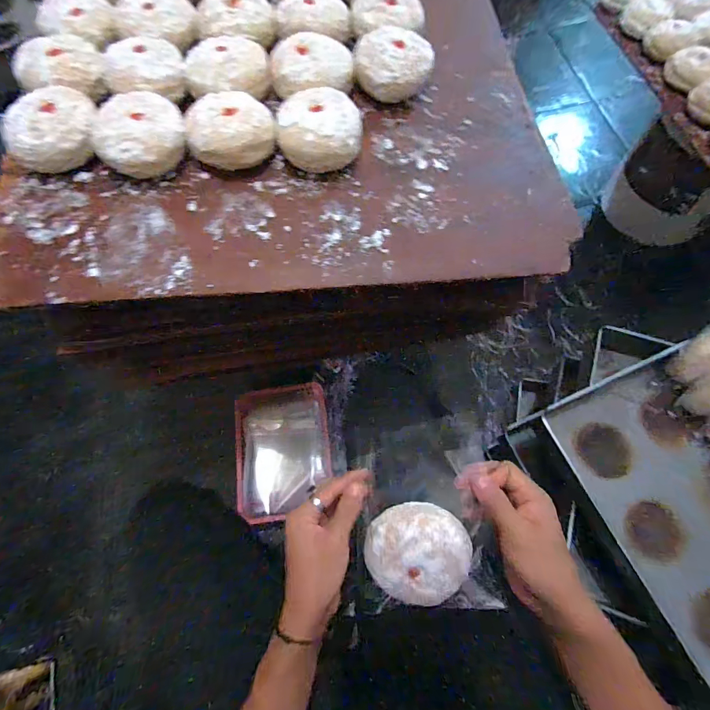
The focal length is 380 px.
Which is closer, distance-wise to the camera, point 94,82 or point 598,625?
point 598,625

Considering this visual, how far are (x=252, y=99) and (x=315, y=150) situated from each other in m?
0.090

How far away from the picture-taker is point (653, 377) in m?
0.569

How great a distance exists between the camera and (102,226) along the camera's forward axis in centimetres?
37.7

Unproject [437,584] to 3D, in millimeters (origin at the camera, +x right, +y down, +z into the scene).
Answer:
(70, 195, 326)

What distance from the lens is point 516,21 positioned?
1587mm

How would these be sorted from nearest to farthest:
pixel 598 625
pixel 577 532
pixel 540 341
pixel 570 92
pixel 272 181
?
pixel 598 625 → pixel 272 181 → pixel 577 532 → pixel 540 341 → pixel 570 92

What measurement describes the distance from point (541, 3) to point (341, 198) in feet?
6.183

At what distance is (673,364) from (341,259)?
0.525 metres

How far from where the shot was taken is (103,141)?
362 mm

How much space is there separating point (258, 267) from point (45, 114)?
0.253m

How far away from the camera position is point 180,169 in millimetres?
402

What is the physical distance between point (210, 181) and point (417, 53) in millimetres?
266

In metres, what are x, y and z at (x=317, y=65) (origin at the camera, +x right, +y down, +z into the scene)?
(-0.040, -0.309, 0.410)

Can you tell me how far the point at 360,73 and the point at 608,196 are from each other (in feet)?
3.271

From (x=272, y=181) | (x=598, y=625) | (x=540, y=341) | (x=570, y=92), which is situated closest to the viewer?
(x=598, y=625)

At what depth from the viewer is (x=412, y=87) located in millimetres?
420

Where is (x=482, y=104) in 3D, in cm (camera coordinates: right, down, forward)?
(15.0, -29.5, 45.2)

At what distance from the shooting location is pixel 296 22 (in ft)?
1.441

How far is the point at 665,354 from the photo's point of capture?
22.05 inches

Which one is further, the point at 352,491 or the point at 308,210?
the point at 308,210

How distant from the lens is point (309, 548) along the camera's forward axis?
0.320m

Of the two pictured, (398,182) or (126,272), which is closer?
(126,272)
